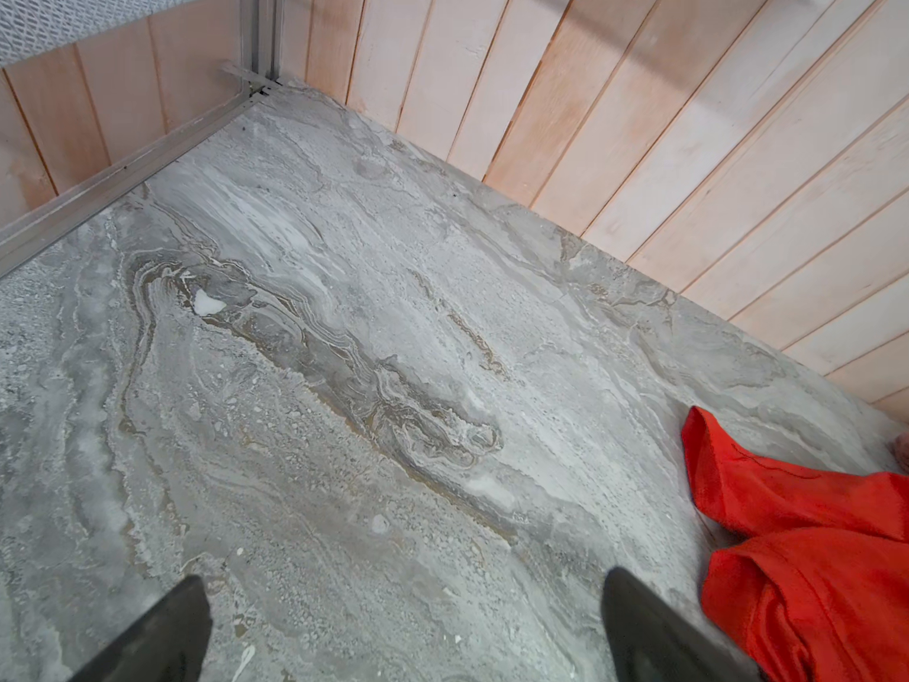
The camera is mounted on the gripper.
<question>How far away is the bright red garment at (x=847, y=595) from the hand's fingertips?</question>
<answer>about 32.2 centimetres</answer>
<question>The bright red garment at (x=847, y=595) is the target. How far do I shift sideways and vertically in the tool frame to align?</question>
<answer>right 27.5 centimetres, down 13.9 centimetres</answer>
